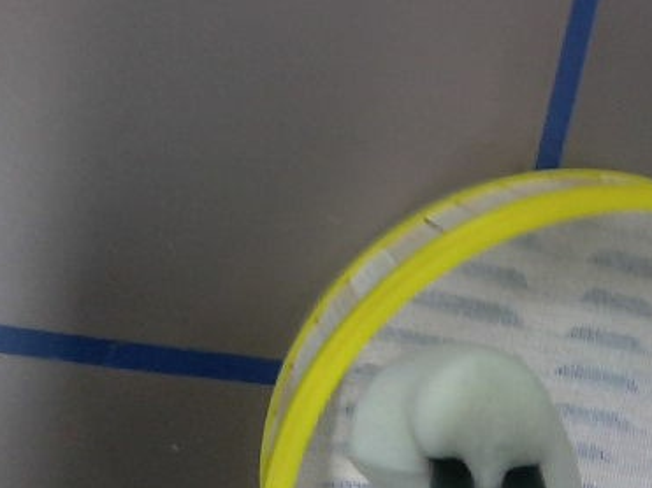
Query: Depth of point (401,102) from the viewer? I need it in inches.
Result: ~11.6 in
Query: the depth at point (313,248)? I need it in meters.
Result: ~0.299 m
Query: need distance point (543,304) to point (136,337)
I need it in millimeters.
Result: ~144 mm
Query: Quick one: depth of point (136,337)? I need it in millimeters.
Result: ~299 mm
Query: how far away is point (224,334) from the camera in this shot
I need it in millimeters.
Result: ~301 mm
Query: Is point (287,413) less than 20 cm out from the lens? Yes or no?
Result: No
